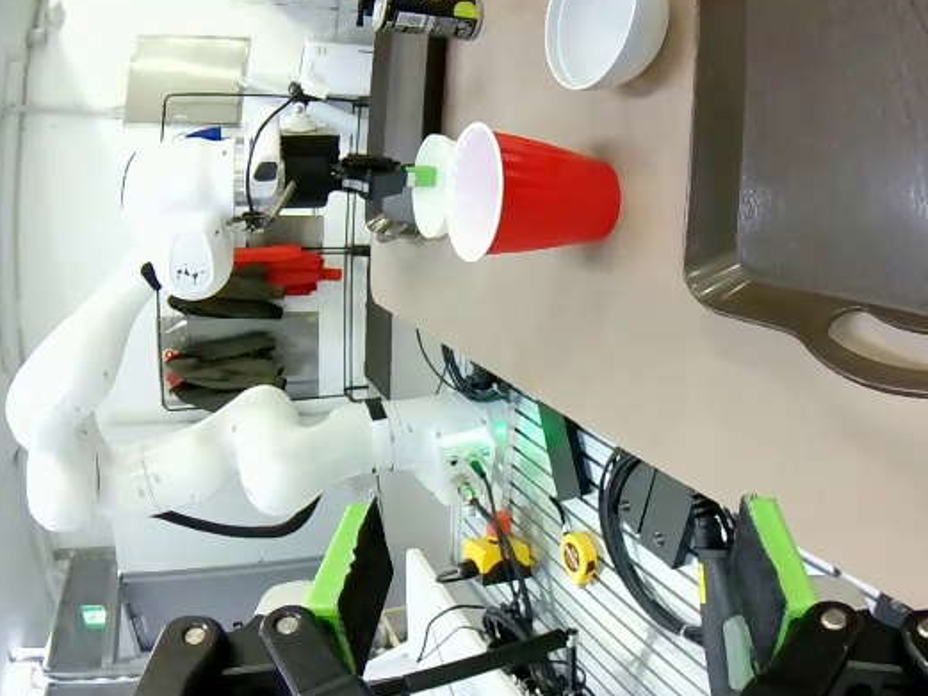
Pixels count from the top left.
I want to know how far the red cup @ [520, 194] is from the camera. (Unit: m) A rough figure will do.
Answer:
About 0.41 metres from the camera.
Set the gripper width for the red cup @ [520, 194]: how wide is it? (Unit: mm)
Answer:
Best guess: 76 millimetres.
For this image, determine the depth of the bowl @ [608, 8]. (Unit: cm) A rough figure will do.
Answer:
45 centimetres.
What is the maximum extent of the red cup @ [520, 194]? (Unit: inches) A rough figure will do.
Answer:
Estimated 5 inches.
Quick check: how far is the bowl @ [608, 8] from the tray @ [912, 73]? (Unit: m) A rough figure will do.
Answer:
Around 0.27 metres, point to point.
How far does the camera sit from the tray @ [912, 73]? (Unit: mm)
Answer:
Roughly 253 millimetres.
